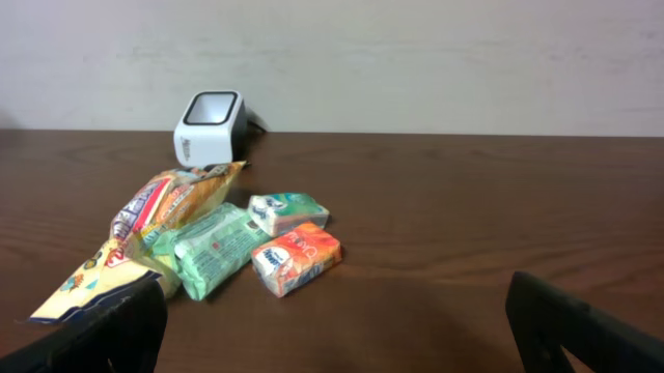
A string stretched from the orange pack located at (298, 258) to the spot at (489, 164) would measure 0.339 meters.
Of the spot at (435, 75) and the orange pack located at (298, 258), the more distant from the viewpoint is the spot at (435, 75).
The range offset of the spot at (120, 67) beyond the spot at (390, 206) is 0.186 meters.
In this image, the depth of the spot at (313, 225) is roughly 0.338 meters.
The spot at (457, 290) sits 0.297 meters from the camera.
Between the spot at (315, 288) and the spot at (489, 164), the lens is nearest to the spot at (315, 288).
